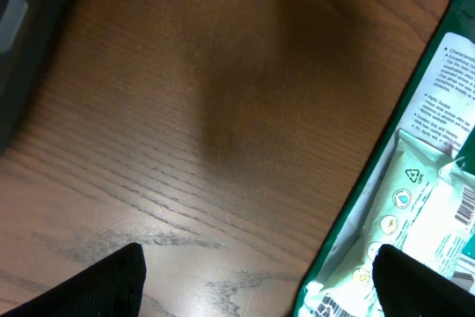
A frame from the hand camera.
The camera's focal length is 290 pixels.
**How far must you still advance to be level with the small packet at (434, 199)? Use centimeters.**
Around 8.5 cm.

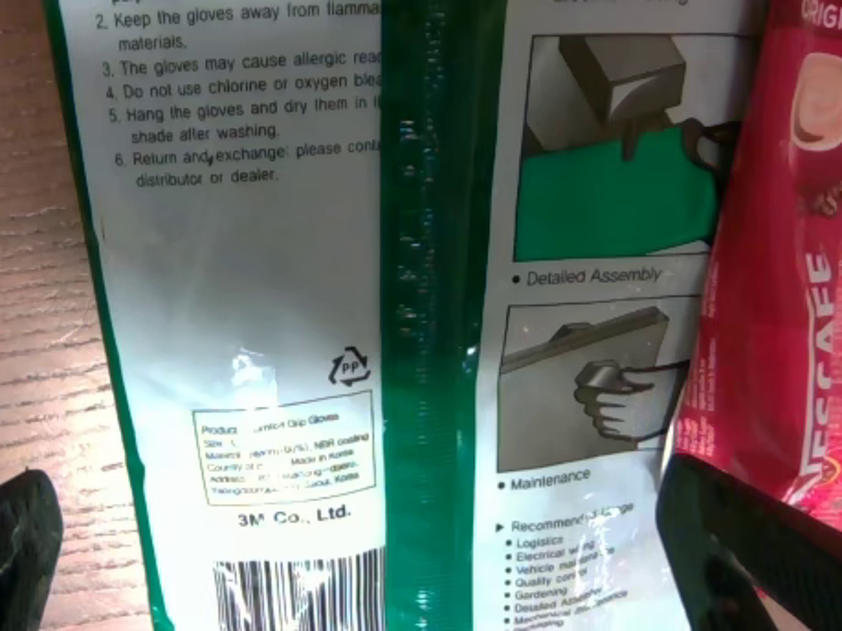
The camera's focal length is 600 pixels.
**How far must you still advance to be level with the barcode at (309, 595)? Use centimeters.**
Around 1.9 cm.

